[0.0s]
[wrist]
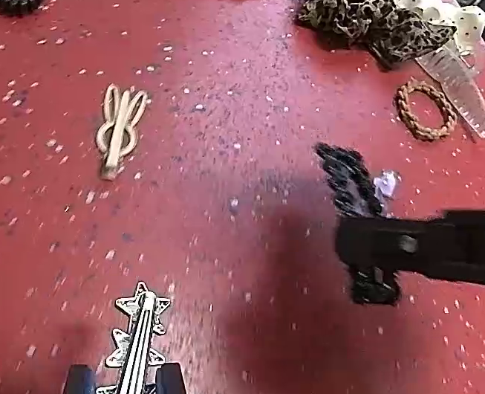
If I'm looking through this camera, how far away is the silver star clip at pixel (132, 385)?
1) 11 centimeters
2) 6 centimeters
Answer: 1) 11 centimeters
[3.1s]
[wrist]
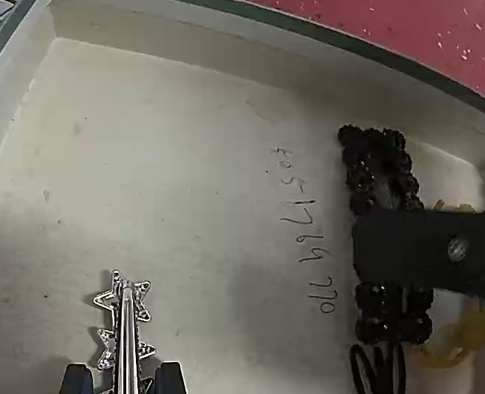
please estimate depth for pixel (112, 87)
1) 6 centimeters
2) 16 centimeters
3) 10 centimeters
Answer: 2) 16 centimeters
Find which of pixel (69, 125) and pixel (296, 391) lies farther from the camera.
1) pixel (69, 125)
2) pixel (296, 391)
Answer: 1) pixel (69, 125)
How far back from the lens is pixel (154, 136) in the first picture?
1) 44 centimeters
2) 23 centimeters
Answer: 2) 23 centimeters
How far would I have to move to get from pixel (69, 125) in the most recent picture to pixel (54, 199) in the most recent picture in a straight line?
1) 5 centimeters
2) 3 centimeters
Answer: 2) 3 centimeters
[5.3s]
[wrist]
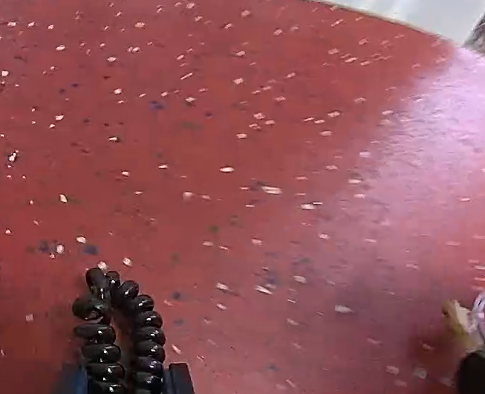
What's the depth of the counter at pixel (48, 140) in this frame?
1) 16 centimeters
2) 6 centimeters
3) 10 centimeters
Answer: 1) 16 centimeters
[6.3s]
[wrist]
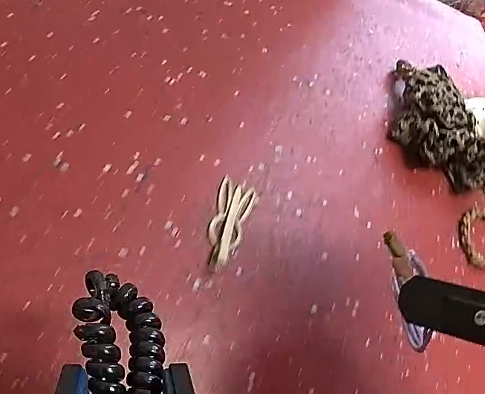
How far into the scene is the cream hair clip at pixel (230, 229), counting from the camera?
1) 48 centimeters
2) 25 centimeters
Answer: 2) 25 centimeters
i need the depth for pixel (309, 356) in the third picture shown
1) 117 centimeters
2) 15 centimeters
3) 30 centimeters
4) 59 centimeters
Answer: 2) 15 centimeters
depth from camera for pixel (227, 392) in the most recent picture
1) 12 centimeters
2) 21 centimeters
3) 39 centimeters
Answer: 2) 21 centimeters
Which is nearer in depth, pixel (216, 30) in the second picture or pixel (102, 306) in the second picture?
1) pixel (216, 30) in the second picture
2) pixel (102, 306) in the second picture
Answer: 2) pixel (102, 306) in the second picture
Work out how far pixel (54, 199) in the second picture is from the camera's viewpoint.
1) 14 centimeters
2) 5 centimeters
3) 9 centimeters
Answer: 1) 14 centimeters
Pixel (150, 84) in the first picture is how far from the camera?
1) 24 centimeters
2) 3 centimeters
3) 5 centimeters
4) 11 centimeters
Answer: 1) 24 centimeters
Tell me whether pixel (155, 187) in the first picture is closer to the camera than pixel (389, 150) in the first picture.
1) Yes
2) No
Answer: 1) Yes
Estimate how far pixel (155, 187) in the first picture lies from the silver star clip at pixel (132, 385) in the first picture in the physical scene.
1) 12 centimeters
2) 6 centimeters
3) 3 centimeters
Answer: 1) 12 centimeters
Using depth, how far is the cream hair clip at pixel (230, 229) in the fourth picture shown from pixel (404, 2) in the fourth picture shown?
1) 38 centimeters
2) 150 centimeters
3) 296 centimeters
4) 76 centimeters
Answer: 1) 38 centimeters
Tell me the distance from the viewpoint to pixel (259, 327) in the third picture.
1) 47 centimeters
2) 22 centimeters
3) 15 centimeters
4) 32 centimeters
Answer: 3) 15 centimeters
